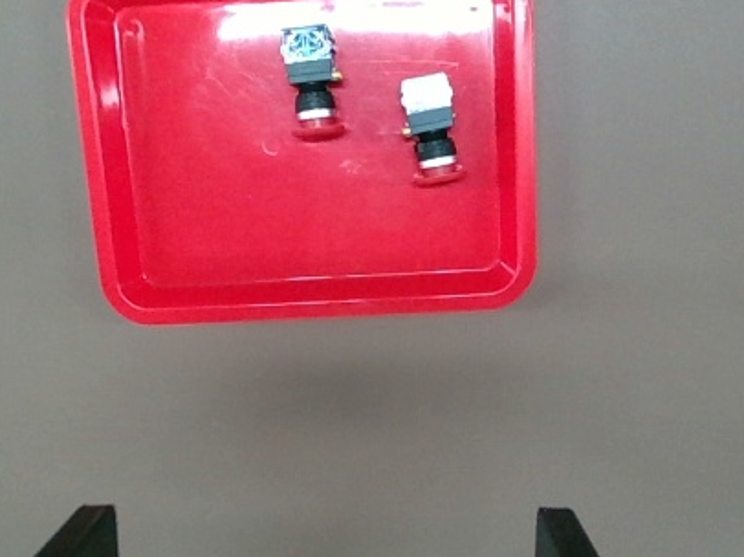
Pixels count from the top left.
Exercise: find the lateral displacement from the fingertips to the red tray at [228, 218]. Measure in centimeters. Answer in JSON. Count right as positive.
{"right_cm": -10.5}

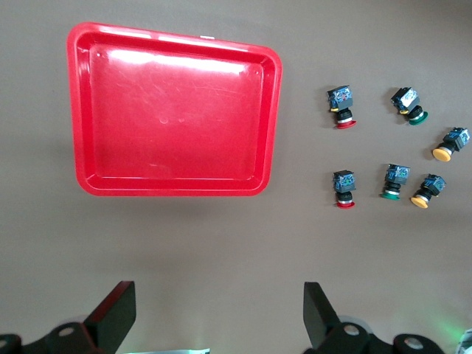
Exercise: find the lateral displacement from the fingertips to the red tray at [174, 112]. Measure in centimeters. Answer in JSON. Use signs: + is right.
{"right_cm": -10.1}

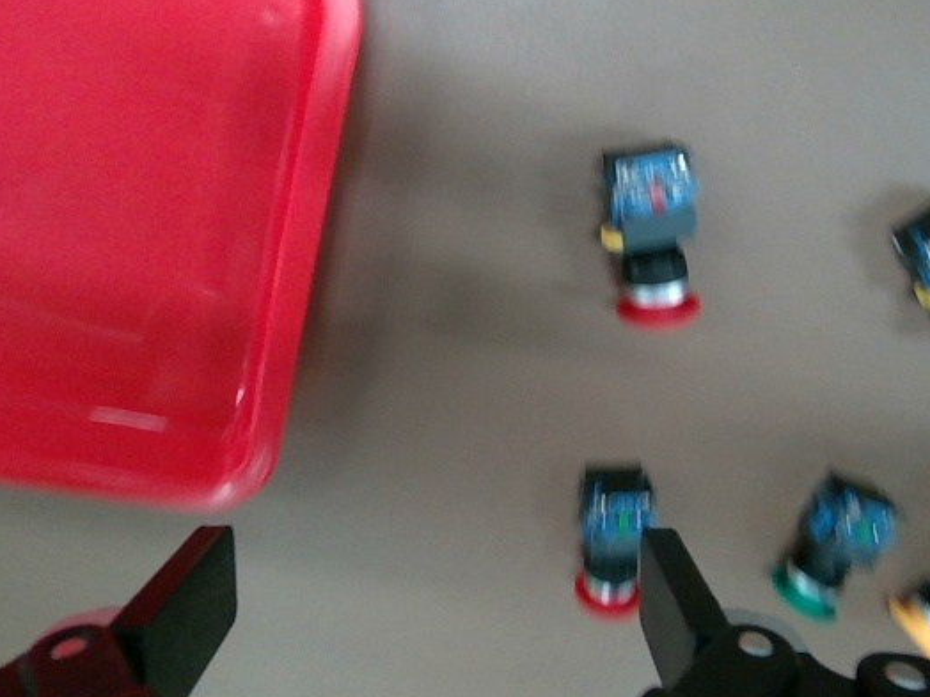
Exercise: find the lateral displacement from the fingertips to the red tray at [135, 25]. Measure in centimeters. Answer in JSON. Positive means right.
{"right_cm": -12.7}

